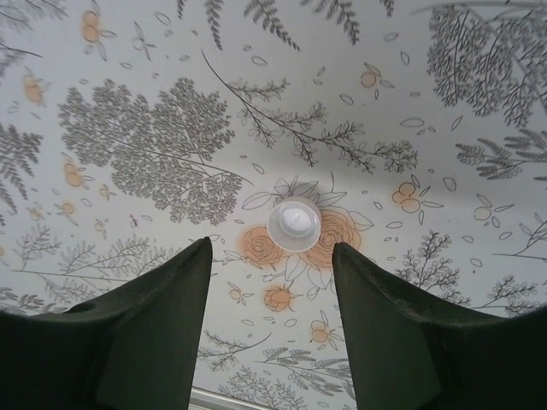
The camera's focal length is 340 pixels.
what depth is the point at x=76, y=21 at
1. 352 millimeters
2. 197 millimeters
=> 2.
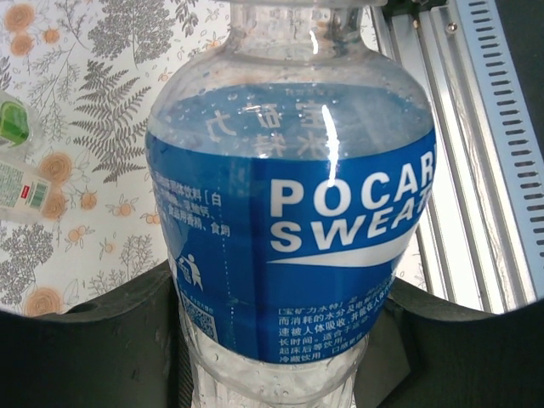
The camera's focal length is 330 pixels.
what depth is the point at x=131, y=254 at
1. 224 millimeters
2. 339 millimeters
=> 2.
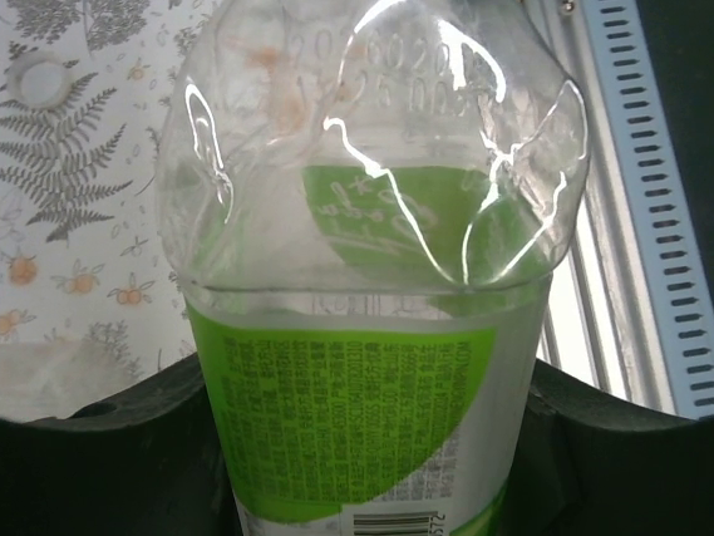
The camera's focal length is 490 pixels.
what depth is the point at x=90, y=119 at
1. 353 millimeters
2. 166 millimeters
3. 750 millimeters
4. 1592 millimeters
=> 1.
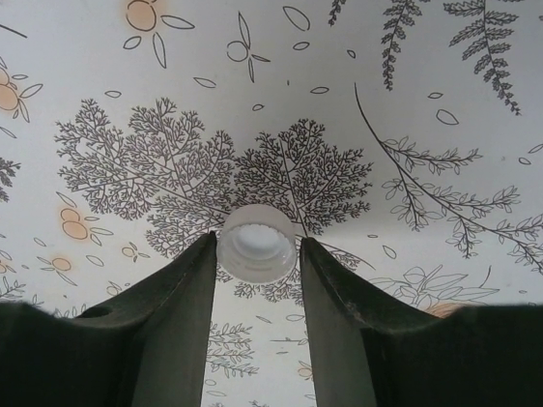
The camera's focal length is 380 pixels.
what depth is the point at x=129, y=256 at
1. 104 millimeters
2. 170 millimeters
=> 2.
